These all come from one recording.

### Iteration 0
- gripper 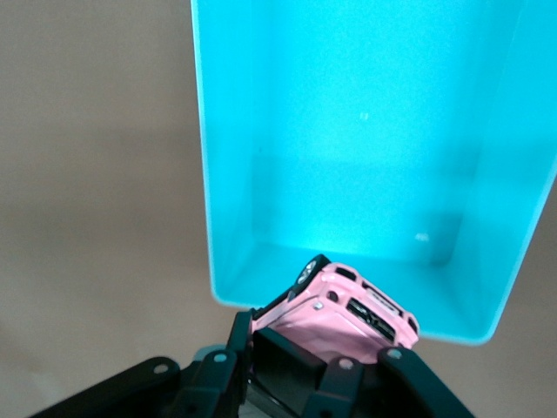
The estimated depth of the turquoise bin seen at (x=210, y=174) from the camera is 269 mm.
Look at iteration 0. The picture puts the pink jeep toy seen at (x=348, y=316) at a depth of 133 mm.

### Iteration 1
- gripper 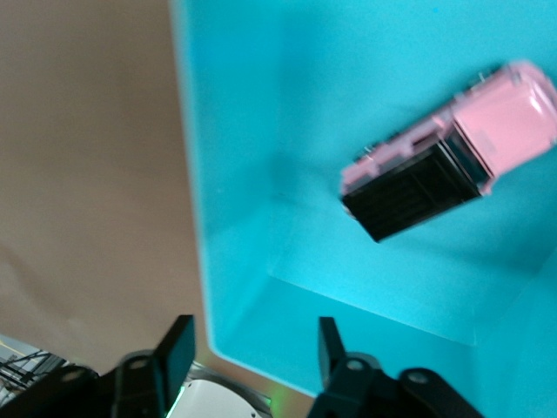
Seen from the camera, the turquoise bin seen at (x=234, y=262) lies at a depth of 278 mm.
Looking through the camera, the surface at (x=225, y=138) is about 207 mm away.
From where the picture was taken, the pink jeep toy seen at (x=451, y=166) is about 190 mm away.

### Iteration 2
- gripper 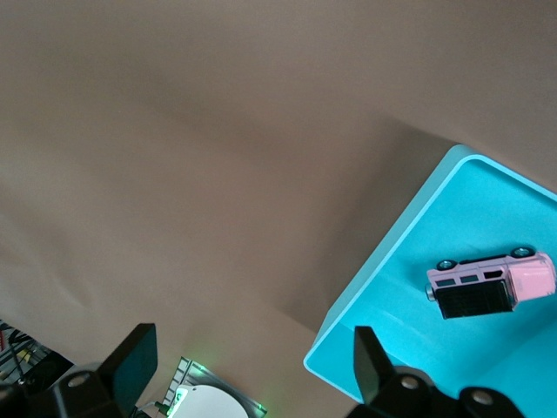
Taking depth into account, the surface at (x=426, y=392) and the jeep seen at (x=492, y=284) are 321 mm apart.
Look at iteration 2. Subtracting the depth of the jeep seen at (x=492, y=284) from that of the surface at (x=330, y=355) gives 91 mm.
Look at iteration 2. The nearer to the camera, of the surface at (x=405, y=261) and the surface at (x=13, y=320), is the surface at (x=405, y=261).
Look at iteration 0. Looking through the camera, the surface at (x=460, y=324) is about 294 mm away.
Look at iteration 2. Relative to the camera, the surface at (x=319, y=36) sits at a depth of 369 mm.
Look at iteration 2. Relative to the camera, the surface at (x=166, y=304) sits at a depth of 623 mm.
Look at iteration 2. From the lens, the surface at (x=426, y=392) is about 100 mm away.
